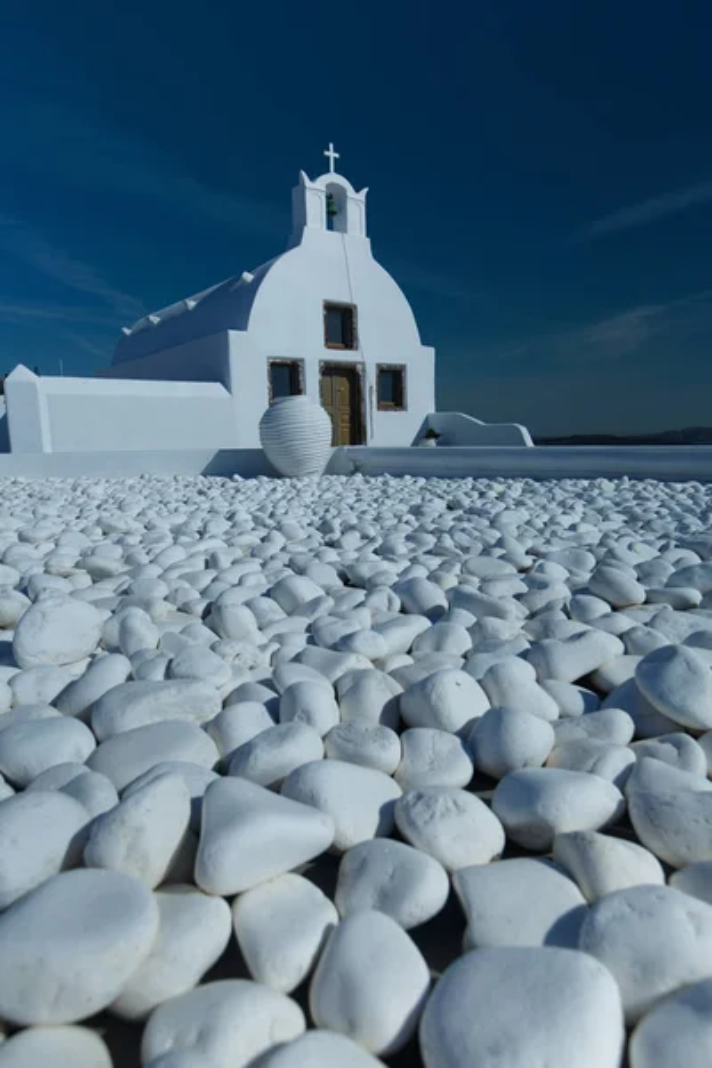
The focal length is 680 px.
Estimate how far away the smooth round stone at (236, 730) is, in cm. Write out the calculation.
Edge pixels: (213, 741), (264, 706)
Physical size ≈ 9.3 cm
Size in the image = √((264 - 213)² + (741 - 706)²) = 62 px
Distance from the camera = focal length · physical size / size in the image = 680 · 9.3 / 62 = 102.0 cm
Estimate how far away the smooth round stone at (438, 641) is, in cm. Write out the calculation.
Edge pixels: (412, 643), (472, 645)
Physical size ≈ 12.4 cm
Size in the image = √((472 - 412)² + (645 - 643)²) = 60 px
Distance from the camera = focal length · physical size / size in the image = 680 · 12.4 / 60 = 140.5 cm
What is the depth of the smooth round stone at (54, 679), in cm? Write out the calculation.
Edge pixels: (9, 682), (85, 669)
Physical size ≈ 13.6 cm
Size in the image = √((85 - 9)² + (682 - 669)²) = 77 px
Distance from the camera = focal length · physical size / size in the image = 680 · 13.6 / 77 = 120.1 cm
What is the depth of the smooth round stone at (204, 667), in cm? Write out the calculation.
Edge pixels: (170, 661), (232, 674)
Physical size ≈ 11.3 cm
Size in the image = √((232 - 170)² + (674 - 661)²) = 63 px
Distance from the camera = focal length · physical size / size in the image = 680 · 11.3 / 63 = 122.0 cm
